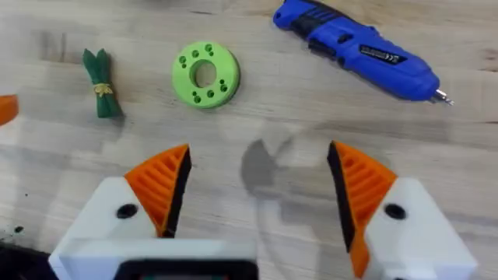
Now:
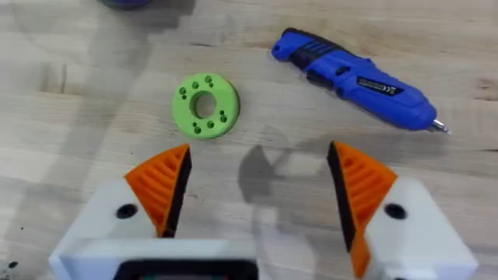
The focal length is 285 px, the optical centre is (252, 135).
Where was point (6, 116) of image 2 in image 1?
[8, 85]
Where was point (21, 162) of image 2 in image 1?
[24, 131]
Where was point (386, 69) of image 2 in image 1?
[390, 37]
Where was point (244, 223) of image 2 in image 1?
[243, 192]
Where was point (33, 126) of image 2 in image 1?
[34, 95]
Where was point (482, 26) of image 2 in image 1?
out of view
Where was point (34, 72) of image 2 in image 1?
[34, 41]
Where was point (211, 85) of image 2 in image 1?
[211, 54]
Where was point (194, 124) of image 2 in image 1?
[193, 93]
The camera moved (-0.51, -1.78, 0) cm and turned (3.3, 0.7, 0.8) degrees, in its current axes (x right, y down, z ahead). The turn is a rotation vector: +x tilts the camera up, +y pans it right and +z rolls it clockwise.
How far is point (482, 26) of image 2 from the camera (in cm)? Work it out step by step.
Match in image 1: out of view, so can't triangulate
Depth ~ 35.0 cm
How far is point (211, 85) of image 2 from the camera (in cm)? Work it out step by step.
Match in image 1: (211, 54)
Lens distortion: small
Without the rotation = (211, 54) rotated by (-3.3, -0.7, -0.8) degrees = (207, 72)
Parallax in y = 72 - 85 = -13 px
Pixels from centre = 72 - 135 = -63 px
Depth = (focal length * move down - pixels from centre * move ahead) / parallax = (285 * (-1.78) - (-63) * 0) / (-13) = (-507.3 - 0) / (-13) = -507.3 / (-13) = 39.0 cm
